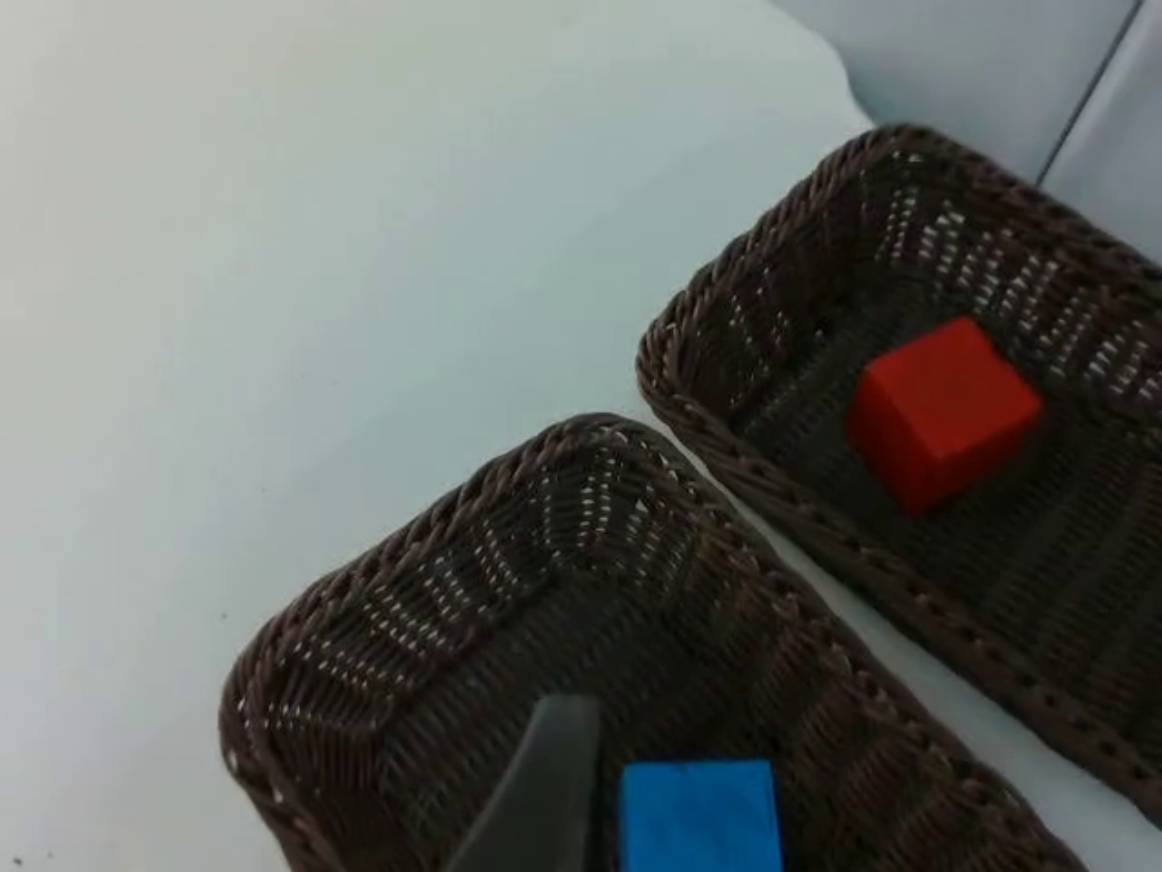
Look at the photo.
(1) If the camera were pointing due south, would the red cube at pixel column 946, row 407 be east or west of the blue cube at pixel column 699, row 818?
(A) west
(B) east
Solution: A
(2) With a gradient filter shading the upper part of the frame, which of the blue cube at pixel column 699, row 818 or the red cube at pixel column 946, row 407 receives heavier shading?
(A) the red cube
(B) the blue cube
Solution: A
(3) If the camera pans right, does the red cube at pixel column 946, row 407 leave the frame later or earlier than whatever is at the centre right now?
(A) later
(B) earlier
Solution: A
